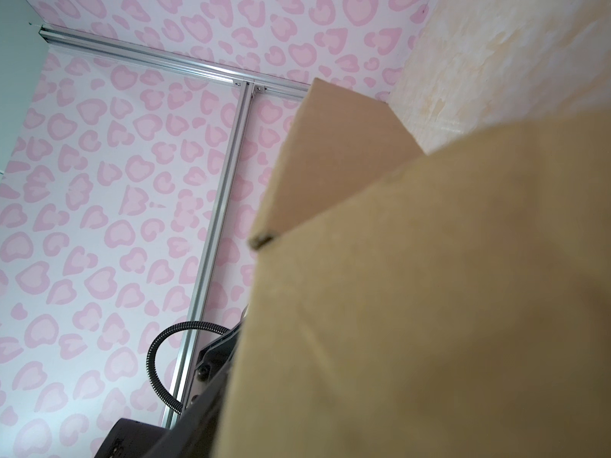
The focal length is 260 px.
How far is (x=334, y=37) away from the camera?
1.953ft

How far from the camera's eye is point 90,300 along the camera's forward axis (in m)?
0.642

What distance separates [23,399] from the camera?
0.596 m

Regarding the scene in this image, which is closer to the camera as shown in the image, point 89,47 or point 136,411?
point 136,411

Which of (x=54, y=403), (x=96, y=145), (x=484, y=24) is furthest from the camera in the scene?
(x=96, y=145)

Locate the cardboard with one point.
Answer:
(469, 278)

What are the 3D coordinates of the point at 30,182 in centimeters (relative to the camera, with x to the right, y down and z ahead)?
(-69.3, -11.0, 68.4)

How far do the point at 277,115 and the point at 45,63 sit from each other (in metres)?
0.642

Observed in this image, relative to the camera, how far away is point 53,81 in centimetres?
73.4

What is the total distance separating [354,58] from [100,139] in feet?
2.286

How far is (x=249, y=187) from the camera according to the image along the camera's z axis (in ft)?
2.353

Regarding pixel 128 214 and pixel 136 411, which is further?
pixel 128 214

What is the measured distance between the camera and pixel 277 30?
0.611 m

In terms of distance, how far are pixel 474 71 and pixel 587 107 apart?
17.3 cm

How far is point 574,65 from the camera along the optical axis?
0.181 meters

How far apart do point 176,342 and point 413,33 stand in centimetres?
85.6

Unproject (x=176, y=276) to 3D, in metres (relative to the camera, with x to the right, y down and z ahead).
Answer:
(-0.322, 0.114, 0.664)

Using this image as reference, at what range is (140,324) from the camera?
25.14 inches
